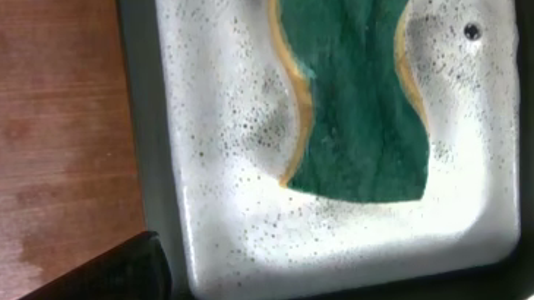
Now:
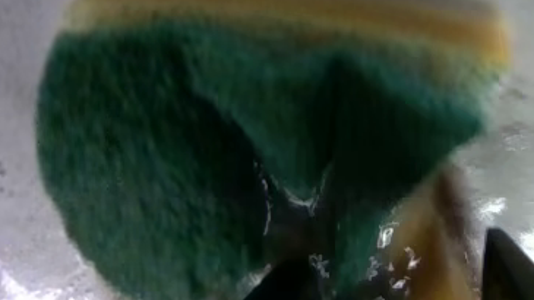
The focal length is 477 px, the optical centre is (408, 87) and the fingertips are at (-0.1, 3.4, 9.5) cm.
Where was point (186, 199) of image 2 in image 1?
[331, 23]
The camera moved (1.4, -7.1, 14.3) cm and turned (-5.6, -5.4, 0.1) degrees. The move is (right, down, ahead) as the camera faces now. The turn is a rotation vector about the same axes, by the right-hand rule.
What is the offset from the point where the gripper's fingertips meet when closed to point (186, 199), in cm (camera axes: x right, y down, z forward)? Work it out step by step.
Match in image 1: (331, 23)
Lens distortion: small
Corrected for the turn = (331, 23) rotated by (5.6, 5.4, -0.1) degrees = (375, -24)
Disparity in y = -24 − 199 = -223 px
Pixels from centre = -24 − 87 = -111 px
Depth = (focal length × move down − pixels from centre × move ahead) / disparity = (477 × (-7.1) − (-111) × 14.3) / (-223) = (-3386.7 − (-1587.3)) / (-223) = -1799.4 / (-223) = 8.1 cm
Right of the camera = (x − centre x) × depth / focal length = (186 − 408) × 8.1 / 477 = -3.8 cm
Down from the camera = (y − centre y) × depth / focal length = (199 − 87) × 8.1 / 477 = 1.9 cm
Offset = (right, down, depth) − fingertips = (-3.8, 1.9, 8.1) − (-0.1, 3.4, 9.5) = (-3.7, -1.5, -1.4) cm
Between the fingers? no
